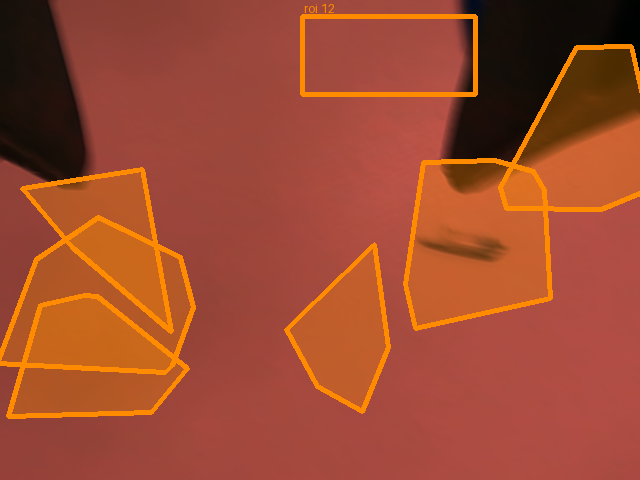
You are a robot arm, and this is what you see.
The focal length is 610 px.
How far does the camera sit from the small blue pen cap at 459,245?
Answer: Roughly 36.3 cm from the viewpoint.
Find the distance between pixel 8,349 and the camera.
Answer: Its depth is about 32.3 cm.
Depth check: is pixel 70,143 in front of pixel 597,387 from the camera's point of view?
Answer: yes
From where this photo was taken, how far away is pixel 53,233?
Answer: Approximately 31.3 cm.
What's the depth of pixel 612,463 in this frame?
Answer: The depth is 43.3 cm.
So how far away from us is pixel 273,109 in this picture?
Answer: The depth is 32.0 cm.
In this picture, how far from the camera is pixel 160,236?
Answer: It's about 32.5 cm away.
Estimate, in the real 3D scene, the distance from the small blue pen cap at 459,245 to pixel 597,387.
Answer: About 14.7 cm.
